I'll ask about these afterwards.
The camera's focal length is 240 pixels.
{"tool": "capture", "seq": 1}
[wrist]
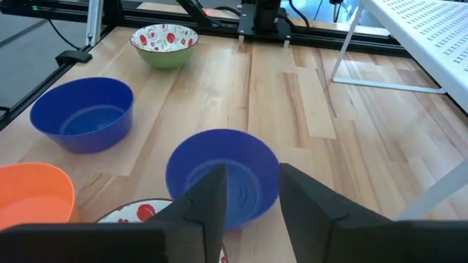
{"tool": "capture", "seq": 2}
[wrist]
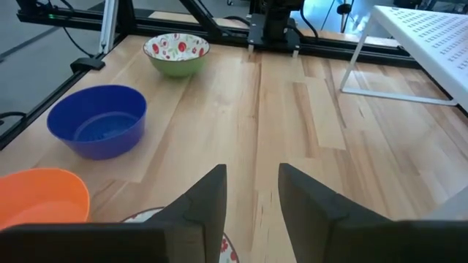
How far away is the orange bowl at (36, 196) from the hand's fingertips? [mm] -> 264 millimeters
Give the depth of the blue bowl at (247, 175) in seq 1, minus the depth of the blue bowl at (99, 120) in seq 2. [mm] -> -62 millimeters
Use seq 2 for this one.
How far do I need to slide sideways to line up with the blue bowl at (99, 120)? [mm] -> 213 millimeters left
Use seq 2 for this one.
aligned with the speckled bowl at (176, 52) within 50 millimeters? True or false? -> false
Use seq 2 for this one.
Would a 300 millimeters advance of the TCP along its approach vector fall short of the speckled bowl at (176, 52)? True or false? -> true
